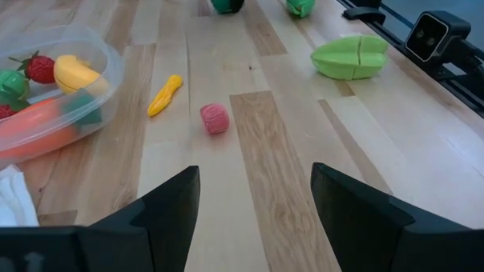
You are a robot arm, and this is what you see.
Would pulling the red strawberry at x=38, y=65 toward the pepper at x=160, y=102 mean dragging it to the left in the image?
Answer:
no
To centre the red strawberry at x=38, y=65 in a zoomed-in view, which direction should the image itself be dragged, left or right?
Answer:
right
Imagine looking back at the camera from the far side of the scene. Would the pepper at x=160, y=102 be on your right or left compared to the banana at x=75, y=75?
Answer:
left
